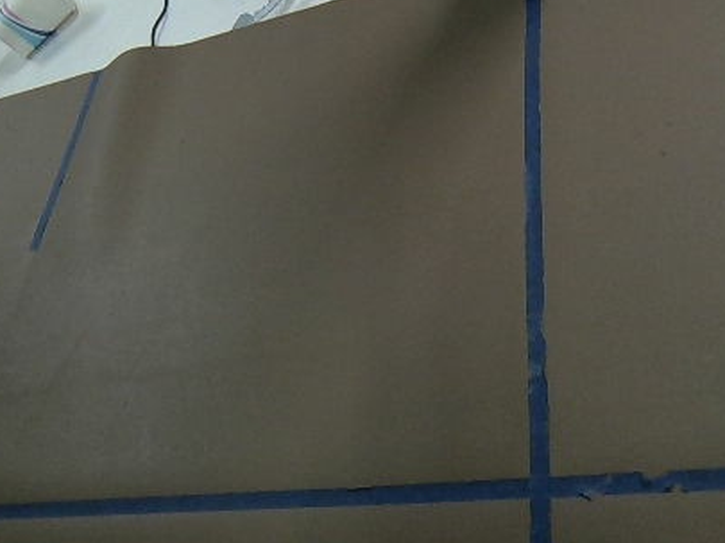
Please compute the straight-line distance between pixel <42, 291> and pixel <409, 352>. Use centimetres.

31.4 cm.

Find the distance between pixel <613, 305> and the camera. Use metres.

0.418 m.

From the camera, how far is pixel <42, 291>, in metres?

0.627 m.

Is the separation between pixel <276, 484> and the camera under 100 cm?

Yes.

